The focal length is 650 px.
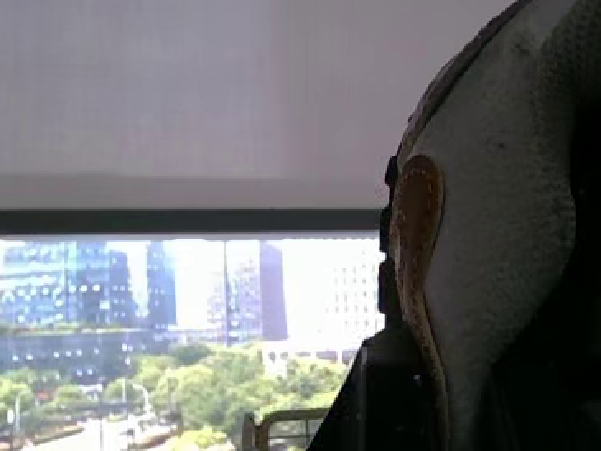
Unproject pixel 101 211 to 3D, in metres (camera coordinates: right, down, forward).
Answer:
(-0.249, -0.015, 0.858)

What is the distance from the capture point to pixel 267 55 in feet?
2.85

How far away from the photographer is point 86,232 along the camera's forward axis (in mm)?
855

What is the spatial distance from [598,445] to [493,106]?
0.04 meters

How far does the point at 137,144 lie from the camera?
0.86m

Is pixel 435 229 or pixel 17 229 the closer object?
pixel 435 229

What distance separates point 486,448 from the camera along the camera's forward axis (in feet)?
0.22

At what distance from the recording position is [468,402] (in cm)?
7.0

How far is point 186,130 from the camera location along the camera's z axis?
0.86 metres

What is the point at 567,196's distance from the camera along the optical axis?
0.07m

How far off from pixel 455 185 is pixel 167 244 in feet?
2.64

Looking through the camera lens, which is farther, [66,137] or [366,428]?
[66,137]

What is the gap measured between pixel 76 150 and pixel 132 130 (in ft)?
0.24

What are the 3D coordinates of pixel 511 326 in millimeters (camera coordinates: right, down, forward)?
(24, 11, 70)

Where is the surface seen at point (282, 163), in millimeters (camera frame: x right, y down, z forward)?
(-21, -78, 859)

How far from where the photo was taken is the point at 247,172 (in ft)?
2.82

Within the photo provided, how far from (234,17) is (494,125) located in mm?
841

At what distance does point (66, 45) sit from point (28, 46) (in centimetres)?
4.5

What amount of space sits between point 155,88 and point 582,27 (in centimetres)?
83.3

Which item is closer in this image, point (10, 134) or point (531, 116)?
point (531, 116)

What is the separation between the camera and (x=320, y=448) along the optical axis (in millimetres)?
67
